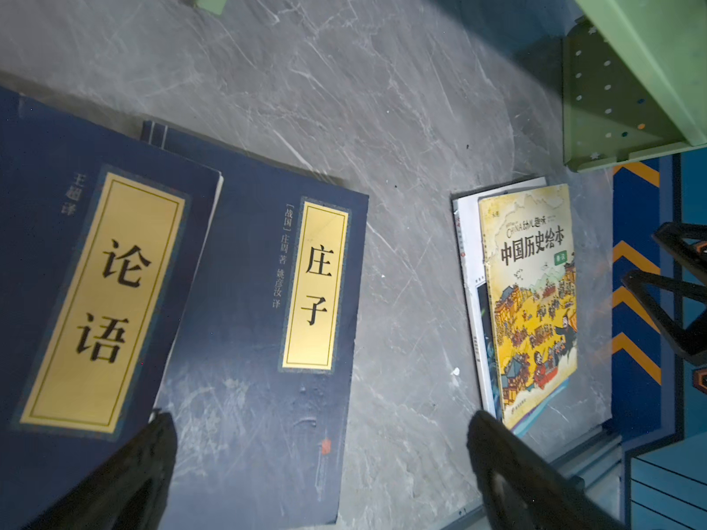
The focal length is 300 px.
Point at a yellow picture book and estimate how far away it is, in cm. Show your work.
Pixel: (527, 238)
Edges: (523, 191), (543, 401)
Size in pixels = √((543 - 523)² + (401 - 191)²) = 211 px
Actual size ≈ 23.2 cm
Depth = focal length × actual size / size in pixels = 300 × 23.2 / 211 = 33.0 cm
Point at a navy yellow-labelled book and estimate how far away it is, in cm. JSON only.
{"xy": [62, 217], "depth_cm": 11.5}
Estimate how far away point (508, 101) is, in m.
0.34
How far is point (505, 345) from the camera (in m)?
0.31
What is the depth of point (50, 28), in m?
0.13
